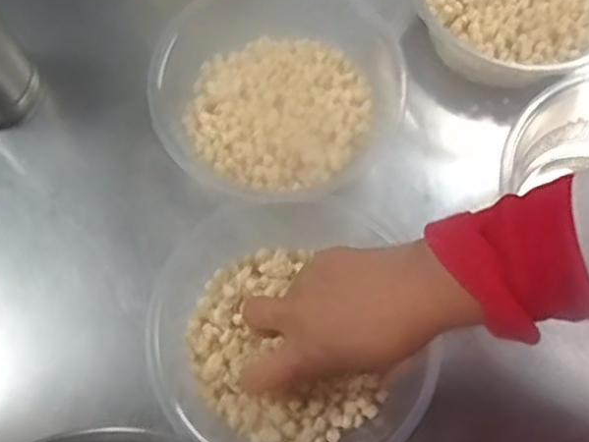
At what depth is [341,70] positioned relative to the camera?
1.728 ft

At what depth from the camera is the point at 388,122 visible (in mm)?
554

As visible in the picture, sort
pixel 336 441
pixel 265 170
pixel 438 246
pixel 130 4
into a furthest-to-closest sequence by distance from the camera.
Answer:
pixel 130 4 > pixel 265 170 > pixel 336 441 > pixel 438 246

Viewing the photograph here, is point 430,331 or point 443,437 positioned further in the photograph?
point 443,437

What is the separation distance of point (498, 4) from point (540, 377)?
0.889 feet

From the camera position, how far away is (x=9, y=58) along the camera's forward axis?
1.742ft

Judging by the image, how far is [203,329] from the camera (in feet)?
1.509

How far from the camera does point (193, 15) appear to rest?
53.3 centimetres

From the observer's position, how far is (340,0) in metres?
0.521

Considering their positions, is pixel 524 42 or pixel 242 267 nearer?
pixel 242 267

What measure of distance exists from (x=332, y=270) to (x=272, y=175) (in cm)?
12.0

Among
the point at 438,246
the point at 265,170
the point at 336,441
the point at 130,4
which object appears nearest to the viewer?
the point at 438,246

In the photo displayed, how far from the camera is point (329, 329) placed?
1.297ft

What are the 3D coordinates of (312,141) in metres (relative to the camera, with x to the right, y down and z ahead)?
(0.012, -0.054, 0.498)

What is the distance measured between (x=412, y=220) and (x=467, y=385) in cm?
12.3

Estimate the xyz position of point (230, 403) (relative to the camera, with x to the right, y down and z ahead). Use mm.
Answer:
(-39, 111, 450)

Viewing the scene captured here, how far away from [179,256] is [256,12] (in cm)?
18.7

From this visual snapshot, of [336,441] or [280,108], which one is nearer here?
[336,441]

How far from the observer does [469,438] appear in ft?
1.577

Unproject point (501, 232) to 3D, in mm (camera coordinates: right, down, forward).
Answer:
(101, 5, 355)

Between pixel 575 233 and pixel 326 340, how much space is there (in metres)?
0.139

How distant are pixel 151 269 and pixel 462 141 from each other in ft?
0.839

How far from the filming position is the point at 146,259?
513 mm
